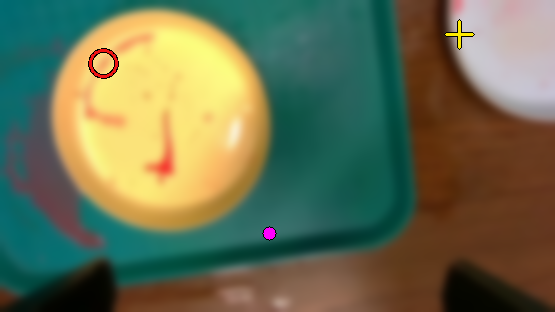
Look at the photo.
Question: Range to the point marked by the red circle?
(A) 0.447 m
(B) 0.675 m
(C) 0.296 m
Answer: C

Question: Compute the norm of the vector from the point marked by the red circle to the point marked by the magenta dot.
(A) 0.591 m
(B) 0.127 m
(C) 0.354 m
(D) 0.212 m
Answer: D

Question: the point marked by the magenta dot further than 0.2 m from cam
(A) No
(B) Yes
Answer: B

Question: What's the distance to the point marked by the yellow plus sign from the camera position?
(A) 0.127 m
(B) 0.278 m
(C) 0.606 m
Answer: B

